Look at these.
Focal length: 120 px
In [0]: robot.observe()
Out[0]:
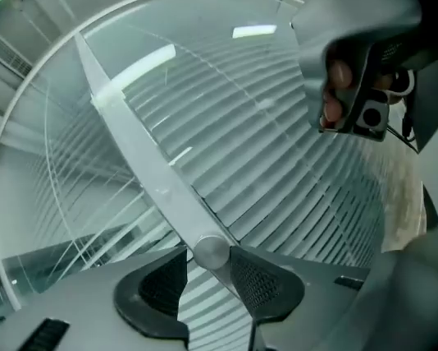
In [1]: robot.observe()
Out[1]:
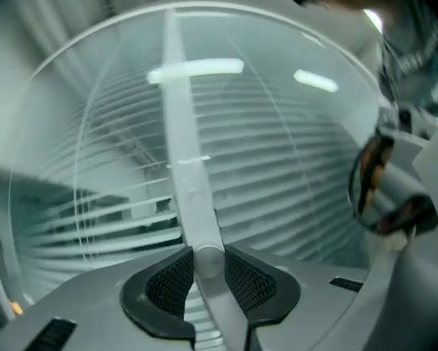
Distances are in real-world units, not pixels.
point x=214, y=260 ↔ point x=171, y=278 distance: 0.044 metres
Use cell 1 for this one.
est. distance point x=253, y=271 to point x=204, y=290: 0.066 metres
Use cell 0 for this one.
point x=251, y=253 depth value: 0.079 metres
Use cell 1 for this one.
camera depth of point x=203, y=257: 0.097 metres
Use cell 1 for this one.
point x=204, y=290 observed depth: 0.091 metres
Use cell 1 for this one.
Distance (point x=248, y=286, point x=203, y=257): 0.048 metres
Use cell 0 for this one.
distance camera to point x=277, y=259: 0.068 metres
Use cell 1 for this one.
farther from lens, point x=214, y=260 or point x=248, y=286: point x=214, y=260
